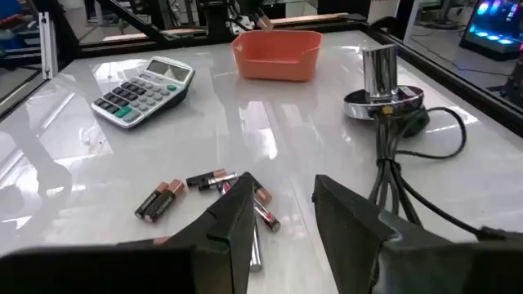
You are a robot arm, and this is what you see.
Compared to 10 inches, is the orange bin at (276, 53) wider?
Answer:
No.
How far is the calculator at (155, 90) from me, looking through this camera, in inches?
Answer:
17.6 inches.
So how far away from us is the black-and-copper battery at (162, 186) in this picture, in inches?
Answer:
11.0 inches.
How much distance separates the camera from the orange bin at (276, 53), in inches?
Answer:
20.9 inches.
